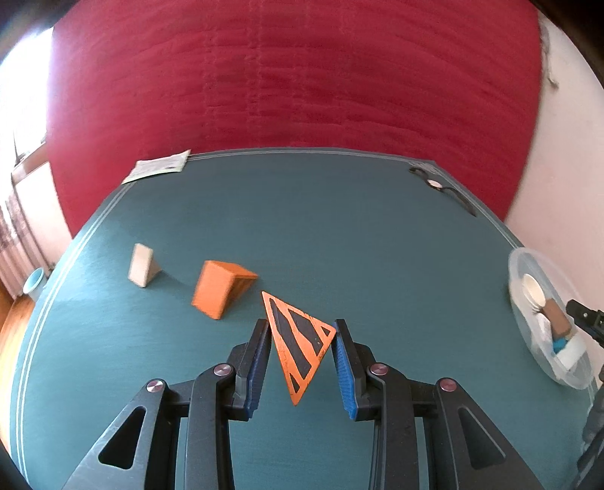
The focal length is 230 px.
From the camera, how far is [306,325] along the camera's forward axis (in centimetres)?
10.5

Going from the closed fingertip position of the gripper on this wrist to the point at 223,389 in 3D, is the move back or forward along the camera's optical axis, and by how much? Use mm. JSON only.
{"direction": "back", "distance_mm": 64}

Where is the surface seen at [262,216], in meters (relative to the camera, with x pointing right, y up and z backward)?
(-0.049, 0.058, -0.282)

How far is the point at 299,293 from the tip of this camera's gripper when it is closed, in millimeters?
70

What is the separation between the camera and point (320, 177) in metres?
0.37

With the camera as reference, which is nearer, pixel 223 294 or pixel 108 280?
pixel 223 294

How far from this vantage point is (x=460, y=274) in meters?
0.23

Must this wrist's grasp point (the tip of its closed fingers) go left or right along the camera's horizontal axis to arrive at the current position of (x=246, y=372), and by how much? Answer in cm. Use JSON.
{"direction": "left", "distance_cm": 1.9}

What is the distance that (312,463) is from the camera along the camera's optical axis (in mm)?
103

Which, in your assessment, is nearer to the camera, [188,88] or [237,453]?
[237,453]

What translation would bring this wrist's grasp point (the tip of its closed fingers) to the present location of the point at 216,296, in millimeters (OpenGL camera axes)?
(-67, 9, -42)

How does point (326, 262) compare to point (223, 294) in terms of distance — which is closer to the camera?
point (223, 294)

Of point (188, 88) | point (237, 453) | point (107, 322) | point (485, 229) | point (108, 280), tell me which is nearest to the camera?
point (237, 453)

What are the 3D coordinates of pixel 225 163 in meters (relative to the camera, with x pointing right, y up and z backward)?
(-0.152, 0.200, -0.415)

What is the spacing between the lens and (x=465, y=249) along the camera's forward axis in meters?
0.26

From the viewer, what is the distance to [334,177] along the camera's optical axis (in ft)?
1.23

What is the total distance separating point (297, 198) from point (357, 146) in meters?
0.31

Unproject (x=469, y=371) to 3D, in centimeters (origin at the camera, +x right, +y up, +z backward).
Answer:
(14.0, -9.1, -14.3)

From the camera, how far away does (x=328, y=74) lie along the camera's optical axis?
387 mm

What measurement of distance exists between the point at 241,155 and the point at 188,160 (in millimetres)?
125

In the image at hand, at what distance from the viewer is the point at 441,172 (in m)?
0.47

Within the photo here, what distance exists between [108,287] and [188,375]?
148mm

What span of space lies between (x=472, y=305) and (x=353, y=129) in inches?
18.36

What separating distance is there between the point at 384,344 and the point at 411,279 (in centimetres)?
8.3

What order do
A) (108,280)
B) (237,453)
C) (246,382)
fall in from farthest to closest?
1. (108,280)
2. (237,453)
3. (246,382)

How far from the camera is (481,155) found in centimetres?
50.8

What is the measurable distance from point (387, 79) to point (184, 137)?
501 mm
